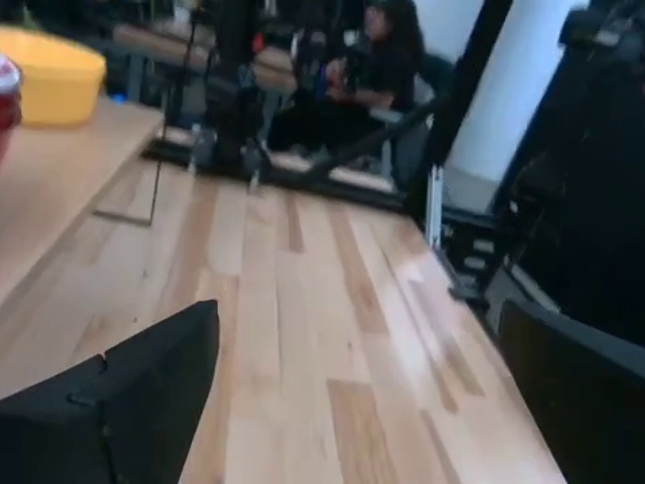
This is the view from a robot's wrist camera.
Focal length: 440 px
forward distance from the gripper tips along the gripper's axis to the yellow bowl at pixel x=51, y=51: 0.31 m
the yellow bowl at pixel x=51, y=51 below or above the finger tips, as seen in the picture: above
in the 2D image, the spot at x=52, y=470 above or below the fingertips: below
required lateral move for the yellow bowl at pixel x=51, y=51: left
